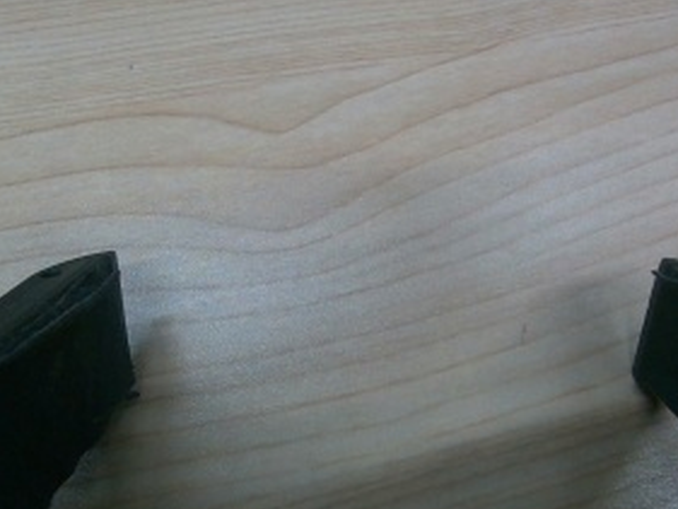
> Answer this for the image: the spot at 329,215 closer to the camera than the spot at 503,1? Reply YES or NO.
YES
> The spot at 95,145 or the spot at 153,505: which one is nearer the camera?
It's the spot at 153,505.
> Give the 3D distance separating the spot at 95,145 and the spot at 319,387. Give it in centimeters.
About 7.6 cm.
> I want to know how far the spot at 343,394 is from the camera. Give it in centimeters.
The depth is 9.9 cm.
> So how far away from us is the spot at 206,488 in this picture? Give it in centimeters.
It's 9.2 cm away.
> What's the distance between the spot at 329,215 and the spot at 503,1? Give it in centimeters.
Best guess: 8.0 cm.
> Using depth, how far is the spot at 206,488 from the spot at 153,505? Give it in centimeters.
About 1.0 cm, straight-line.
